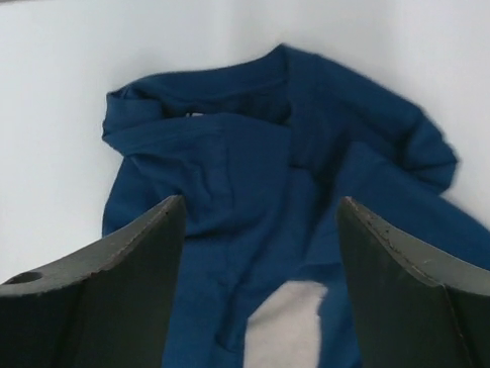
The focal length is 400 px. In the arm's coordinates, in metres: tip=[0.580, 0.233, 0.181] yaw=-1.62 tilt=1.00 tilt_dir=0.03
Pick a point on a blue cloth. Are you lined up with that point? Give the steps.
Blue cloth: pixel (295, 132)
Going straight down, the gripper lands at: (284, 197)
Error right in the image ~ 0.008 m
Error up in the image ~ 0.046 m
Image right, in the arm's axes = (cos(yaw), sin(yaw)) = (cos(-1.62), sin(-1.62)) = (-0.049, -0.999)
Image up, in the arm's axes = (-sin(yaw), cos(yaw)) = (0.999, -0.049)
Move = error right * image right + error up * image up = 0.008 * (-0.049, -0.999) + 0.046 * (0.999, -0.049) = (0.046, -0.010) m
Target = tip + move = (0.580, 0.233) + (0.046, -0.010) = (0.626, 0.223) m
Length of the move = sqrt(0.046**2 + (-0.010)**2) = 0.047 m
Lined up (within 0.02 m)? 0.047 >= 0.02, so no
